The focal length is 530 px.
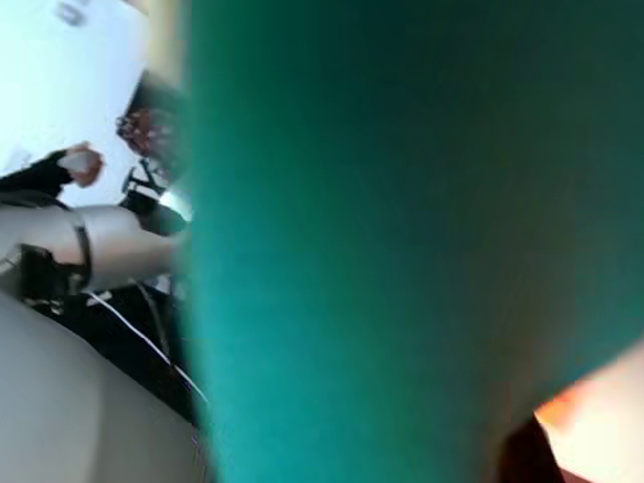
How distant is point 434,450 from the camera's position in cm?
6.2

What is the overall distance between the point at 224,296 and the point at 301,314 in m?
0.013

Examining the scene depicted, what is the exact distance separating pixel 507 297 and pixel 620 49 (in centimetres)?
3.1

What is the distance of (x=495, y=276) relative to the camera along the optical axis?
6.5 centimetres

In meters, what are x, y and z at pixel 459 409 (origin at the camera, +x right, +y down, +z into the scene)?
(0.016, 0.019, 0.061)

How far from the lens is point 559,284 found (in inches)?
2.68

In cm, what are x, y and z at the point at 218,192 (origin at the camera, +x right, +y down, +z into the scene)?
(-1.3, -0.6, 6.5)

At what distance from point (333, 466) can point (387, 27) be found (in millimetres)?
52

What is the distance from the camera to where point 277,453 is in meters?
0.068

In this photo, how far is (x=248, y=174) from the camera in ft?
0.209

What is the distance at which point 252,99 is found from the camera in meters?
0.063

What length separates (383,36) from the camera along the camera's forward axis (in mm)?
61

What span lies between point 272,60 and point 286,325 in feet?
0.102

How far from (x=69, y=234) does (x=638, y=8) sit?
1.177 feet

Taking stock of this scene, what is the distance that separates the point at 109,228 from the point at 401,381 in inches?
13.98

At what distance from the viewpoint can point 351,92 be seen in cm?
6.3

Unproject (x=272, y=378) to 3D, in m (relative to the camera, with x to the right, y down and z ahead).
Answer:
(-0.006, 0.016, 0.062)

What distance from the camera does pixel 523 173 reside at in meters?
0.064
